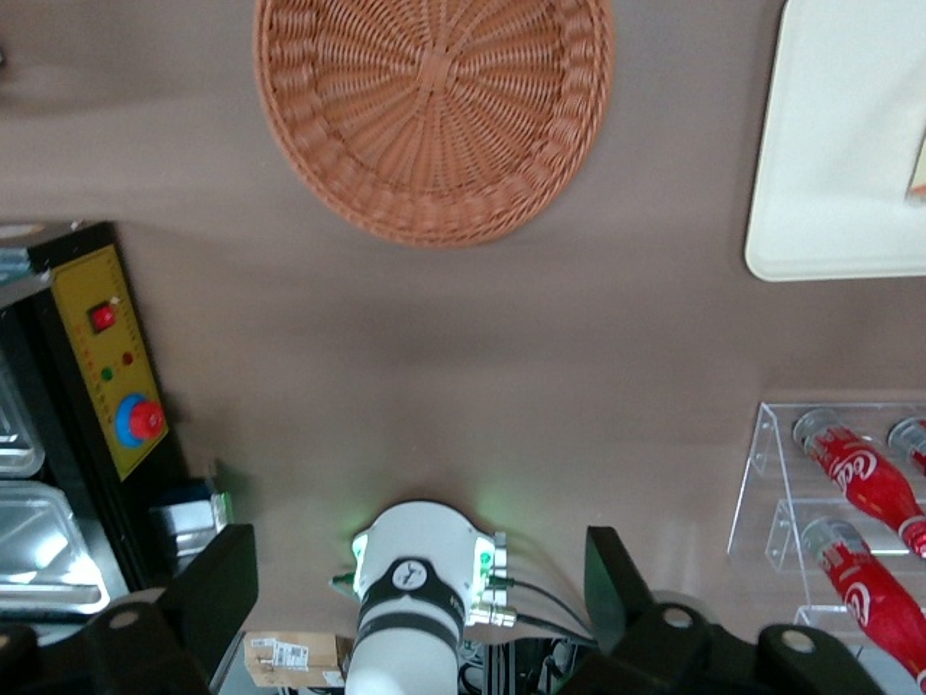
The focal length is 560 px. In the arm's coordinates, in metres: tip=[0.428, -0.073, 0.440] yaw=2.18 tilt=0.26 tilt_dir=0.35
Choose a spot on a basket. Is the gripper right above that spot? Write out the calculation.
Basket: at (433, 109)
Where the gripper would land: (479, 240)
Error right in the image ≈ -0.043 m
Error up in the image ≈ 0.111 m
Image right, in the arm's axes = (cos(yaw), sin(yaw)) = (cos(2.18), sin(2.18)) = (-0.572, 0.820)
Image up, in the arm's axes = (-sin(yaw), cos(yaw)) = (-0.820, -0.572)
Move = error right * image right + error up * image up = -0.043 * (-0.572, 0.820) + 0.111 * (-0.820, -0.572) = (-0.066, -0.099) m
Goal = tip + move = (0.428, -0.073) + (-0.066, -0.099) = (0.362, -0.172) m
Distance to move = sqrt((-0.066)^2 + (-0.099)^2) = 0.119 m
Lined up (within 0.02 m)? 0.119 >= 0.02, so no
